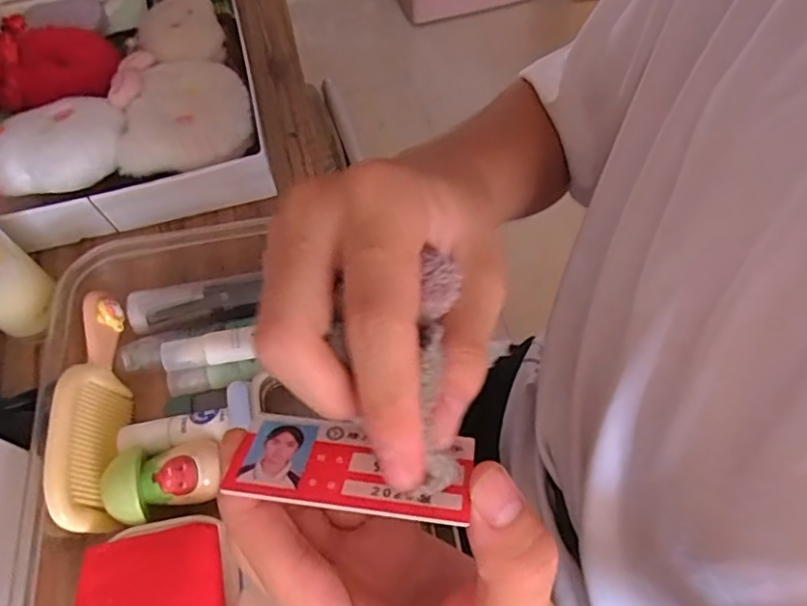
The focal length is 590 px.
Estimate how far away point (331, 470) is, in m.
0.170
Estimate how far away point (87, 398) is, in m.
0.314
